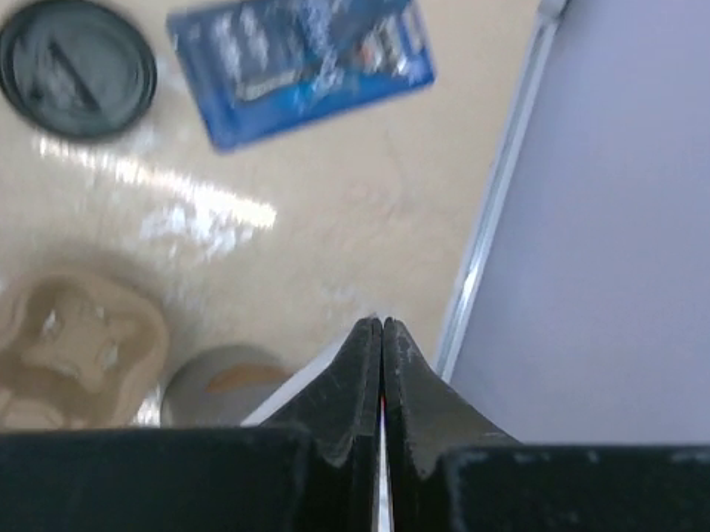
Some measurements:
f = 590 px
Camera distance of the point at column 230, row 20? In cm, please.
43.3 centimetres
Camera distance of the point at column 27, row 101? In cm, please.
37.9 centimetres
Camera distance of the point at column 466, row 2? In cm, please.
50.4 centimetres
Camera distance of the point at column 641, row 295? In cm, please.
41.3 centimetres
